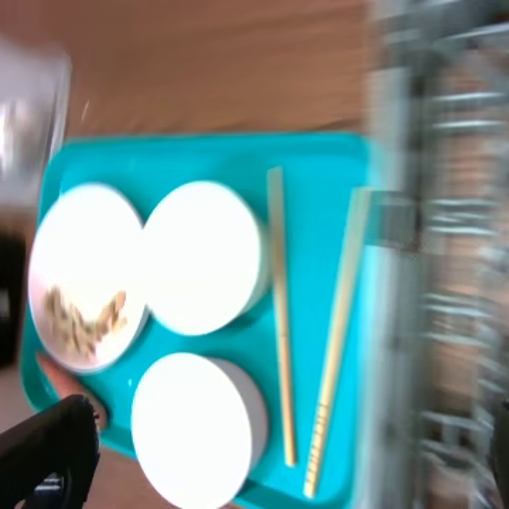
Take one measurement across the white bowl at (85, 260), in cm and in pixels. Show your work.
Actual size ≈ 19.4 cm
Edge pixels: (79, 186), (91, 371)
Size in the image = √((91 − 79)² + (371 − 186)²) = 185 px
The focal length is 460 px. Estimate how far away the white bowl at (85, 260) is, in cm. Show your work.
Depth = focal length × actual size / size in the image = 460 × 19.4 / 185 = 48.2 cm
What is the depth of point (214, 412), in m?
0.350
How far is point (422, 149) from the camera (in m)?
0.297
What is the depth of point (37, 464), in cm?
7.4
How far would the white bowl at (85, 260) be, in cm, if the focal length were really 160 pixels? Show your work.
Depth = focal length × actual size / size in the image = 160 × 19.4 / 185 = 16.8 cm
